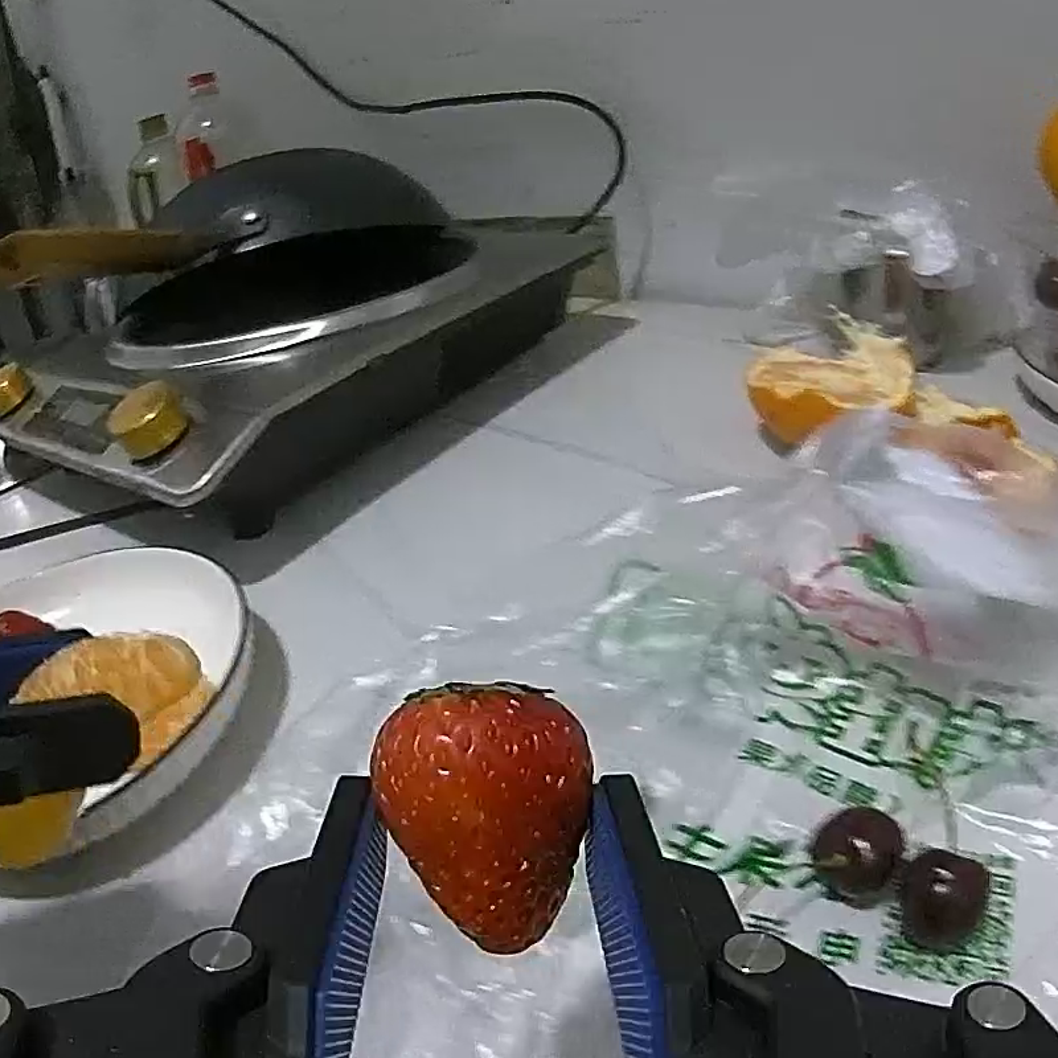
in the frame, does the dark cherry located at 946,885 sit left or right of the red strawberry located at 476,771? Right
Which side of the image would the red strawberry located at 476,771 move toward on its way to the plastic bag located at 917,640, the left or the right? Right
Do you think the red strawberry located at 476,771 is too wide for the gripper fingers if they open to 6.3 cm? No
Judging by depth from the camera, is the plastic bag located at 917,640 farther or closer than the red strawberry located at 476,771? Farther
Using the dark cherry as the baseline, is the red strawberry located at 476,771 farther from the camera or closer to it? Closer
